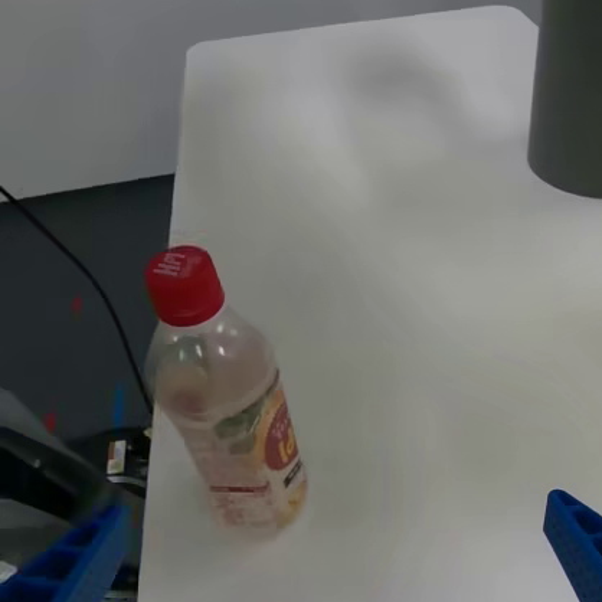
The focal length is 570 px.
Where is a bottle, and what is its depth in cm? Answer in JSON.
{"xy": [223, 388], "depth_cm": 27.1}
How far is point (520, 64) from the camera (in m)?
0.86
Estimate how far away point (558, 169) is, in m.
0.62
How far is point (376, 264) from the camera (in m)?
0.57
